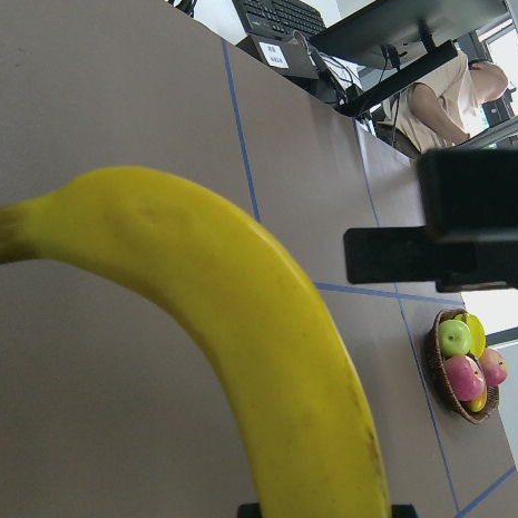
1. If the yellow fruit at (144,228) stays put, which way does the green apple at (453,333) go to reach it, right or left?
Left.
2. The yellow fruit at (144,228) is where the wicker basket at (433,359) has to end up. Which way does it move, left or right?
Left.
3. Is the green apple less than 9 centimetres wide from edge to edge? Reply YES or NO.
YES.
